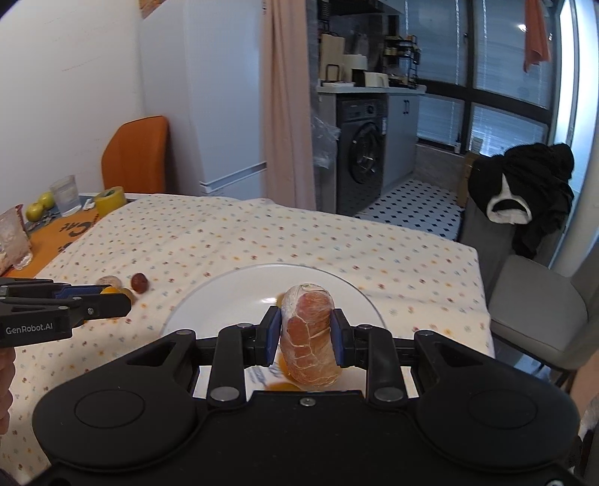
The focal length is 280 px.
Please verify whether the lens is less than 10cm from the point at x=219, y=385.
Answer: yes
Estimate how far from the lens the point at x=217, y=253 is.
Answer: The image puts the point at x=217, y=253 at a depth of 39.0cm.
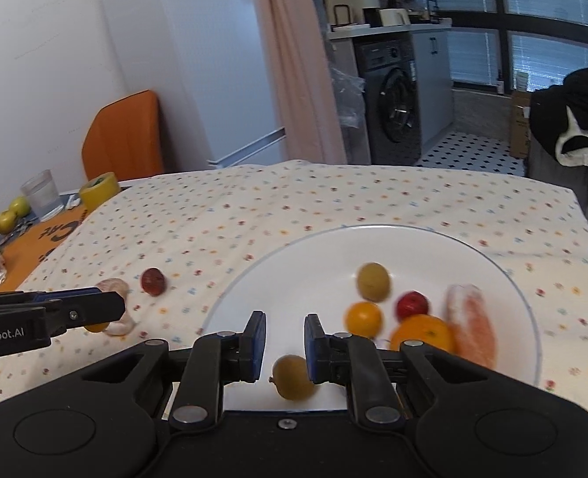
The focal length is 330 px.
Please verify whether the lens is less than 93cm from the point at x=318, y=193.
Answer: yes
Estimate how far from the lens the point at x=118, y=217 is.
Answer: The image puts the point at x=118, y=217 at a depth of 47.8cm.
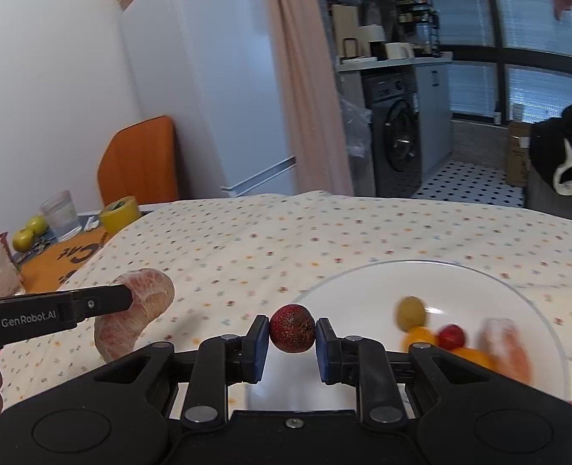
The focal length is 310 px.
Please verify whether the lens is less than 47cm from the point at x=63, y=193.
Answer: no
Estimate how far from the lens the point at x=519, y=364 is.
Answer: The image puts the point at x=519, y=364 at a depth of 13.4cm.
